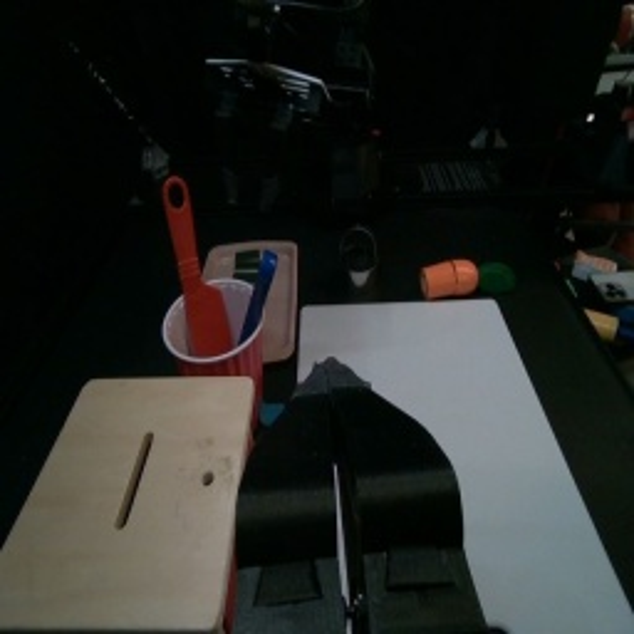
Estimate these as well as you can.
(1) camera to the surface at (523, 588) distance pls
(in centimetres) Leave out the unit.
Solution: 31.1
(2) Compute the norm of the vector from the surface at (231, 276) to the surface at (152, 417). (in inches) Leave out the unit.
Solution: 13.0
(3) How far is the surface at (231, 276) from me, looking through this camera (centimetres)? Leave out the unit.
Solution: 60.5
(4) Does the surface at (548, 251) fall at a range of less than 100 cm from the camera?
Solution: yes
